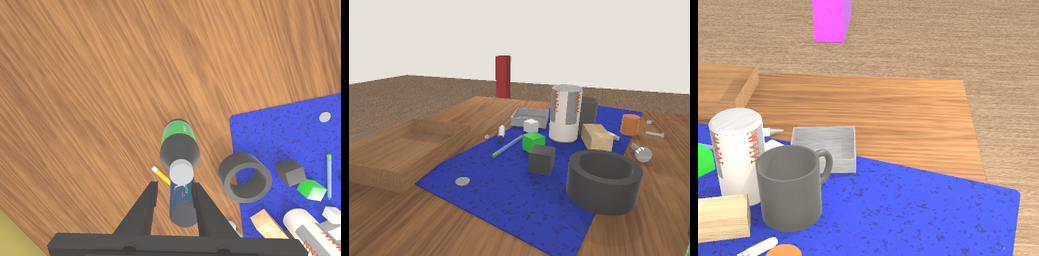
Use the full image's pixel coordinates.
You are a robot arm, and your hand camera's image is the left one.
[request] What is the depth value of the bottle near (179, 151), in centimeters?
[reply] I'd say 22.0 cm.
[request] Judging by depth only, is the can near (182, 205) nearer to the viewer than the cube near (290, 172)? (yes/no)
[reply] Yes
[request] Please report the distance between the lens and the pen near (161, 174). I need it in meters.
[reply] That's 0.383 m.
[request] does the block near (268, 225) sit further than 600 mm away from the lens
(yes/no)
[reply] No
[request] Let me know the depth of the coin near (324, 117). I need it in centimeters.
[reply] It's about 34.2 cm away.
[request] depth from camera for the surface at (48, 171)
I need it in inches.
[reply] 15.7 in or so.
